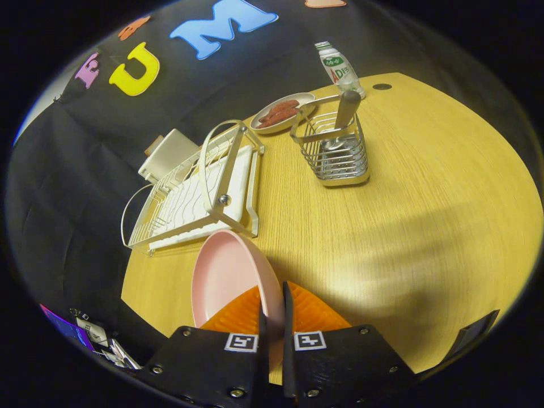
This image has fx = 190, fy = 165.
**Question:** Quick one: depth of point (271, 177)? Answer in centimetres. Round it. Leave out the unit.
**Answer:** 34

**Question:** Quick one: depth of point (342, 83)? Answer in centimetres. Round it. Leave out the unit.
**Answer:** 30

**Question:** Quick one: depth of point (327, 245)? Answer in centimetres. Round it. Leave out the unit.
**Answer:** 20

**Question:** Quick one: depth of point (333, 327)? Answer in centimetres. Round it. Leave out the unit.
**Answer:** 7

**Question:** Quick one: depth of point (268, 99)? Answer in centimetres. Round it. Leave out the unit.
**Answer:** 58

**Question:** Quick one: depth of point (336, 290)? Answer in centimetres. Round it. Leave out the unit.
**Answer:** 16

